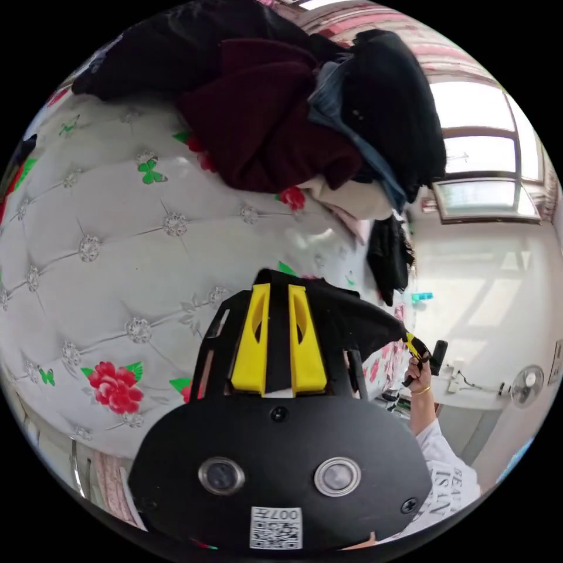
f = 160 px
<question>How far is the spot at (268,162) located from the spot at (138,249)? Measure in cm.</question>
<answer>Approximately 29.4 cm</answer>
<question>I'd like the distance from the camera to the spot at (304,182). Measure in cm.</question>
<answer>Approximately 34.7 cm</answer>
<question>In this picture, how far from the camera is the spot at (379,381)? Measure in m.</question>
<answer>Approximately 0.927 m</answer>
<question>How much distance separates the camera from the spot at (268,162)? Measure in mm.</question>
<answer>Approximately 286 mm</answer>
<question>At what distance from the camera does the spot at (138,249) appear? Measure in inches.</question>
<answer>Approximately 7.5 in</answer>
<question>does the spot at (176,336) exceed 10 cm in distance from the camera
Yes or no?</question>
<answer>Yes</answer>
